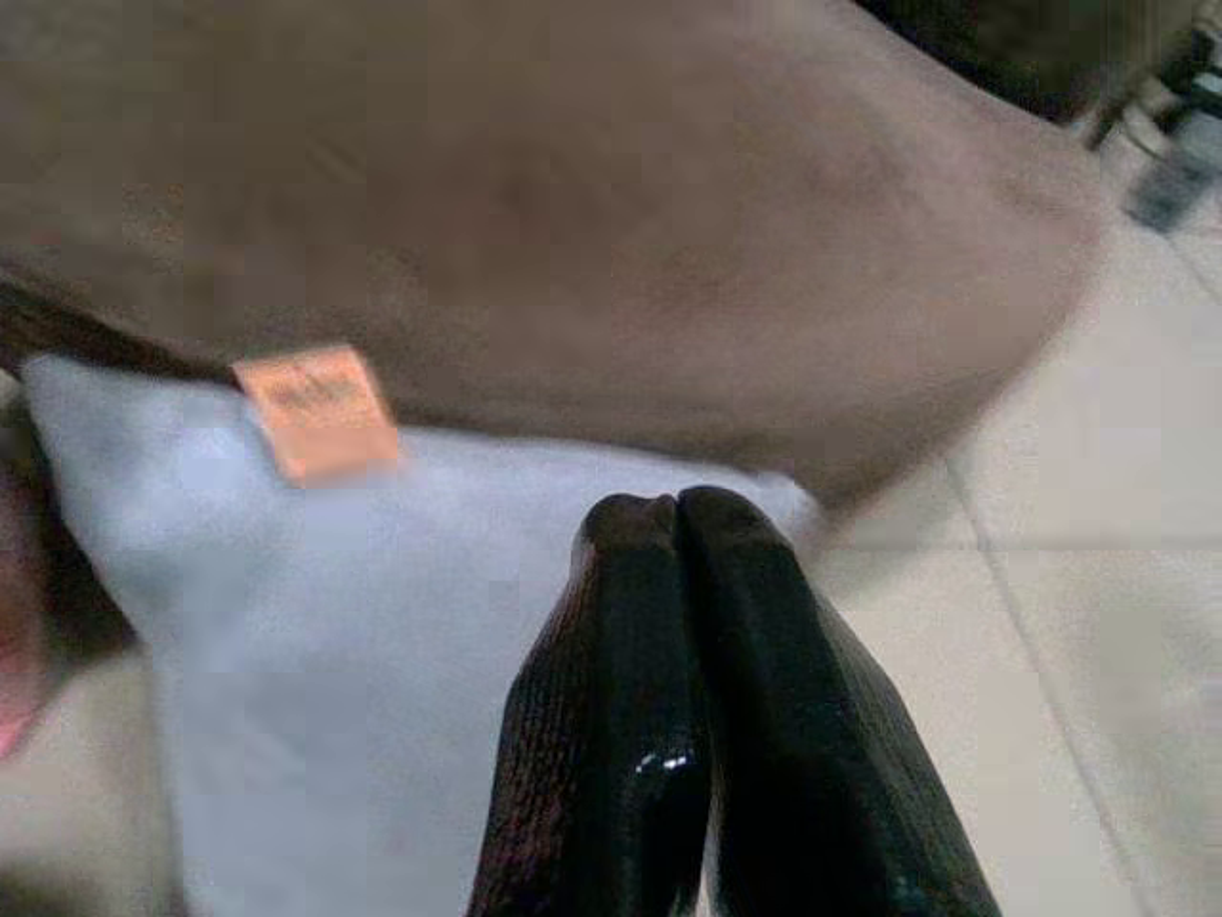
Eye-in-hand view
Judging by the image, how wide do you think the orange tag is?
Answer: Around 1.6 inches
Estimate the real-world distance between the orange tag @ 325,415 and the pillow @ 337,631.
Answer: Around 3.0 inches
